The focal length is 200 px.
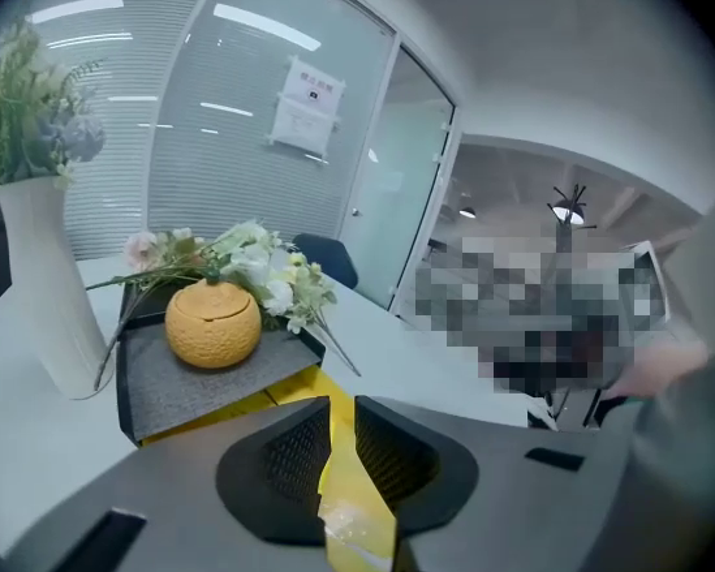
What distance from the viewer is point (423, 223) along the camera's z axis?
1828 mm

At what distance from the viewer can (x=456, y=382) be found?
1.117ft

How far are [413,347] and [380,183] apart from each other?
1.86 meters

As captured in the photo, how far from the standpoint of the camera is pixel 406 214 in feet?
6.15

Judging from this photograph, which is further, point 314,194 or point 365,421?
point 314,194

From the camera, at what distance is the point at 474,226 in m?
3.67

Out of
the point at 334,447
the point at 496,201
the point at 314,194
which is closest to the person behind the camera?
the point at 334,447

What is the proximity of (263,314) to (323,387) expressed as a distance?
0.390 ft

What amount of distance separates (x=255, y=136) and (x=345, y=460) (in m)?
1.17

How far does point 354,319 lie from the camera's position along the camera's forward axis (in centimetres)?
45.9

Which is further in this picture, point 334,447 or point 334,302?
point 334,302

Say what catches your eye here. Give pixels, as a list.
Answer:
- screwdriver [352,511]

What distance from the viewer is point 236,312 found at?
15.9 centimetres

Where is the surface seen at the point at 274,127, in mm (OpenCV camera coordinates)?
(-390, -787, 768)

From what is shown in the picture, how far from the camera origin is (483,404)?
296 mm

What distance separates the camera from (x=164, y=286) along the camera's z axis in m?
0.20

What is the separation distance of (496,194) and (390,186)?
8.538 feet

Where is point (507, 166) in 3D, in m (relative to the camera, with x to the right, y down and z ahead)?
(2.545, -2.045, 2.637)
